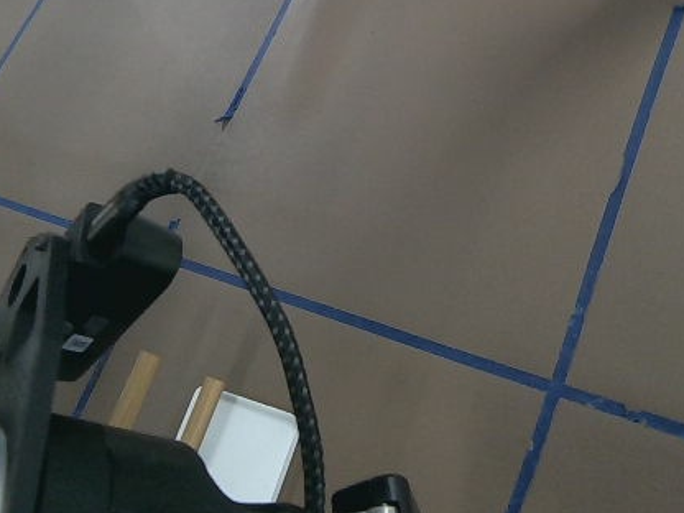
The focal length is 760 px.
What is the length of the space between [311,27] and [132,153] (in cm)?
24.0

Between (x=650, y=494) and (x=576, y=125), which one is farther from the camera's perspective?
(x=576, y=125)

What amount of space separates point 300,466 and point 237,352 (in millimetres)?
119

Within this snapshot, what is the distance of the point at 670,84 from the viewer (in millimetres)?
615

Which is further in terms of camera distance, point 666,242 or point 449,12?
point 449,12

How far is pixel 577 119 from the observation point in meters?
0.64

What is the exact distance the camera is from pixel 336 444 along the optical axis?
0.61 m

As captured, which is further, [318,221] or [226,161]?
[226,161]

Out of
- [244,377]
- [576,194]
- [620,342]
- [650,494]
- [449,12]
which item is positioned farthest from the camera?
[449,12]

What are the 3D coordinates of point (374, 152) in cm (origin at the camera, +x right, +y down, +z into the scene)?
(3.0, -9.7, 70.4)

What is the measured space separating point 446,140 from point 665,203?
191 mm

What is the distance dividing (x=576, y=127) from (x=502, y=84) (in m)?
0.08

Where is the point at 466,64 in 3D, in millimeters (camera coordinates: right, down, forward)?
(115, -178, 702)

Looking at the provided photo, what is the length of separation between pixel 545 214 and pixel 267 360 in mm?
264

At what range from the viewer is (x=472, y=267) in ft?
2.04

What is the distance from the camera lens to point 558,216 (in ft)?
2.00

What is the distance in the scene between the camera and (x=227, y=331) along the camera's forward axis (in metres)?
0.69

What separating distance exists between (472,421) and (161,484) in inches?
14.50

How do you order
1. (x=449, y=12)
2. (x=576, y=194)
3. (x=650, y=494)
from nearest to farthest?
(x=650, y=494) < (x=576, y=194) < (x=449, y=12)

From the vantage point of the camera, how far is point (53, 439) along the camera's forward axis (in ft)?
0.73

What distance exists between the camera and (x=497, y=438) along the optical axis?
1.838 ft

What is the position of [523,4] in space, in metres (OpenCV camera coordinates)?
(0.169, -0.236, 0.703)

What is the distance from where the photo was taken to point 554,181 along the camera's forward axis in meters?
0.62
